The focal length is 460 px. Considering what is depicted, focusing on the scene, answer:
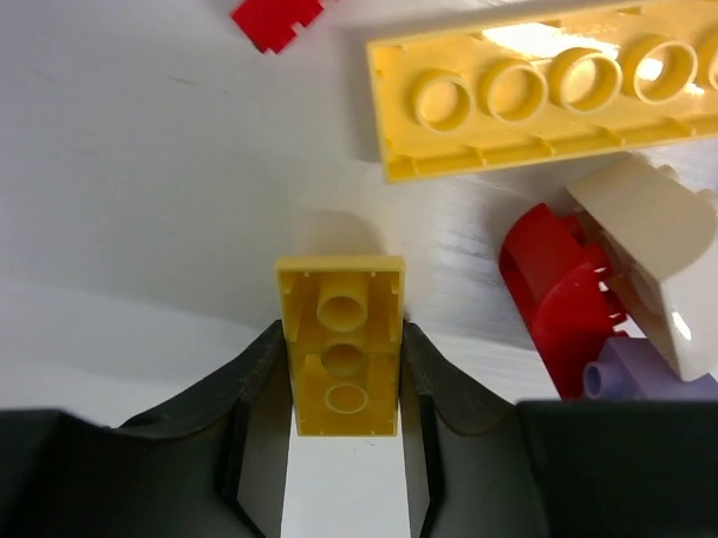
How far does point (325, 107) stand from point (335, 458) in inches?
5.36

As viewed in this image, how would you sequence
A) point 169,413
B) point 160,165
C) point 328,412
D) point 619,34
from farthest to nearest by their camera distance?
1. point 328,412
2. point 160,165
3. point 619,34
4. point 169,413

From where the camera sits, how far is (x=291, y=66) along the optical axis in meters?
0.108

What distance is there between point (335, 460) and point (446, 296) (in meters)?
0.089

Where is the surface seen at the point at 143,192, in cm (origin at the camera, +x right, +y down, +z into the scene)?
(-5.8, -2.0, 12.5)

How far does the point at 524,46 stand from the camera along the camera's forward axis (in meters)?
0.100

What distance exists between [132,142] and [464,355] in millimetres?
118

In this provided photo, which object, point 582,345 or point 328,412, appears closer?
point 582,345

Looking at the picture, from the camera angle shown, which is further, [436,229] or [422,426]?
[436,229]

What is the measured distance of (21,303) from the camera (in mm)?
144

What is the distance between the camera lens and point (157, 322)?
14.9cm

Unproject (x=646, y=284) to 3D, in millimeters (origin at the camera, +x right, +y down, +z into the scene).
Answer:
(60, 3, 94)

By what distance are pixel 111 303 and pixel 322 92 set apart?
0.304ft

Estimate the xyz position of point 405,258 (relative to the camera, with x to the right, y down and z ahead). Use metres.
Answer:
(0.014, -0.003, 0.136)

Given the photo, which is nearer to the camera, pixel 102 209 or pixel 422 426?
pixel 422 426

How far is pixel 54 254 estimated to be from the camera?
13.5cm

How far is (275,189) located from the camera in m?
0.125

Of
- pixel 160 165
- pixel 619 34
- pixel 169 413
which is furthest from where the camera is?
pixel 160 165

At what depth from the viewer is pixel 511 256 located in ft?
0.430

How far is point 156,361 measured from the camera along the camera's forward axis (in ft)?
0.516

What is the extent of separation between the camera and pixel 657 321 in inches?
3.87

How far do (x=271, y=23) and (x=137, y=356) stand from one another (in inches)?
4.60

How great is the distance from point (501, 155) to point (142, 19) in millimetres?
87
